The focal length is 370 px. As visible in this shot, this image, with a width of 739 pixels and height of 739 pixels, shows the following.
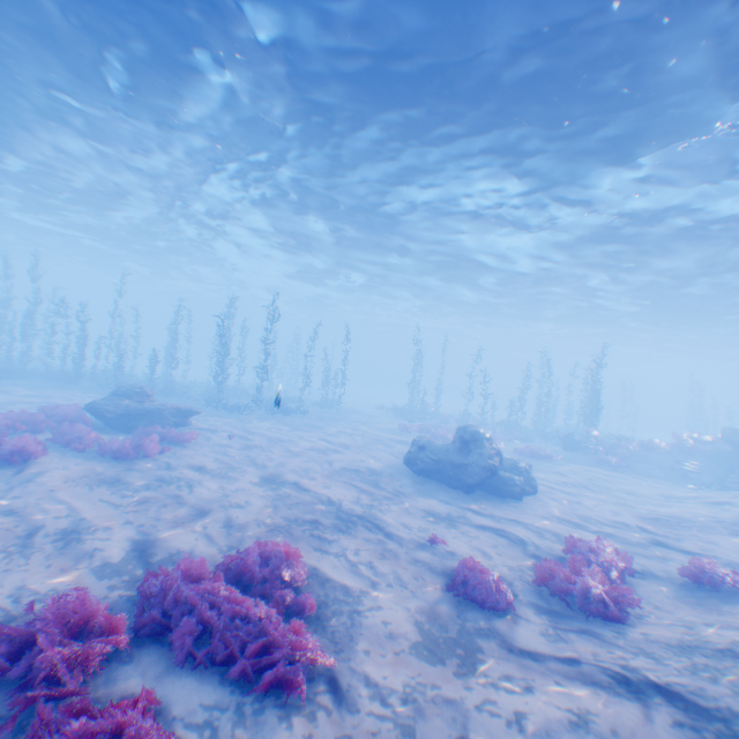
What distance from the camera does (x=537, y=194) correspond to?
16.5 metres

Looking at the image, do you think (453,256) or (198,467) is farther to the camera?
(453,256)

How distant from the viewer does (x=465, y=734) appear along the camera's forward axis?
3.99 meters

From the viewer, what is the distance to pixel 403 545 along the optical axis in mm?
8586

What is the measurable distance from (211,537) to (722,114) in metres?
17.6

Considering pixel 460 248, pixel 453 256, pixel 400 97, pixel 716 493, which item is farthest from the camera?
pixel 453 256

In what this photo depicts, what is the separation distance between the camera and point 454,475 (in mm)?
14070

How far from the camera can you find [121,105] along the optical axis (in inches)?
566

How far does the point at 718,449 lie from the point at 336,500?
26639 millimetres

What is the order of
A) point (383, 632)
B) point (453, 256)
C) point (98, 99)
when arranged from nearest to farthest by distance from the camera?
point (383, 632)
point (98, 99)
point (453, 256)

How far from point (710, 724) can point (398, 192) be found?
62.2 feet

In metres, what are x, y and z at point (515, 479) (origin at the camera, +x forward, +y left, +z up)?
(13.70, -5.41, -4.09)

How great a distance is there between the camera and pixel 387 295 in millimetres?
42594

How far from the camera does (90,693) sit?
3.98 metres

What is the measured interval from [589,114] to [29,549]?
17558 millimetres

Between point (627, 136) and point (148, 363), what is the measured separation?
62.2 meters

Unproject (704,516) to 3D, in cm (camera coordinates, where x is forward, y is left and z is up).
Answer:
(1266, -1150, -505)

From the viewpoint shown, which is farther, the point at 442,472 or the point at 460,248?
the point at 460,248

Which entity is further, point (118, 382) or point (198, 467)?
point (118, 382)

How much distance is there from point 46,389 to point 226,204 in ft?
50.5

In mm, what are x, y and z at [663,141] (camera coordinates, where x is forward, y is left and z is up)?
(12117, -9637, 7479)

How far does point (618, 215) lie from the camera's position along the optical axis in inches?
679

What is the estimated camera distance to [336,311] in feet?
201
